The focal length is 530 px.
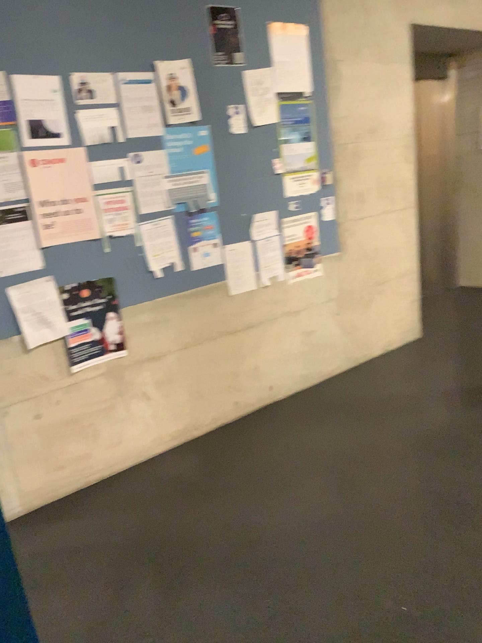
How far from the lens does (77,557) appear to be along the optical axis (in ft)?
7.17

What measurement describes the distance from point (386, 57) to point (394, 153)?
0.62 m

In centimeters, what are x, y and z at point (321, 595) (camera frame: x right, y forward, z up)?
(28, 185, -97)

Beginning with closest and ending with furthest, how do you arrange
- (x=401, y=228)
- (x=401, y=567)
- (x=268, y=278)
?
(x=401, y=567), (x=268, y=278), (x=401, y=228)

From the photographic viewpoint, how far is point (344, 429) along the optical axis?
2.98 m

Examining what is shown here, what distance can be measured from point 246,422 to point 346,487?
2.91 feet

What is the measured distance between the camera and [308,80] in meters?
3.19

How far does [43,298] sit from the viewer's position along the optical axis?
2.46 m

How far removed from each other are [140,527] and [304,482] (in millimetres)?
775

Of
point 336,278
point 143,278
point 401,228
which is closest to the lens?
point 143,278

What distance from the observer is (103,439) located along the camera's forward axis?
9.01ft

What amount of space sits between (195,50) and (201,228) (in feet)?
2.97

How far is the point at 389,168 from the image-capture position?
3732 mm

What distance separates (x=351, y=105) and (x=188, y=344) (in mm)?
1869

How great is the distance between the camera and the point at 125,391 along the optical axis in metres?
2.79

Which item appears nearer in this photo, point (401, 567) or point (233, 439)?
point (401, 567)

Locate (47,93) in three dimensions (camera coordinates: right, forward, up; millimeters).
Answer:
(-844, 2348, 972)

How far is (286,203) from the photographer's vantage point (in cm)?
324

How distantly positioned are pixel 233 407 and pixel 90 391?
913 mm

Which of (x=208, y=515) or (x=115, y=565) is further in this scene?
(x=208, y=515)

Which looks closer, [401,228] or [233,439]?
[233,439]

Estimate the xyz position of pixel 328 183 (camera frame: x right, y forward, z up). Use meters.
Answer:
(0.57, 3.41, 0.84)

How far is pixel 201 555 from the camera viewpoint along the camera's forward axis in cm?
212
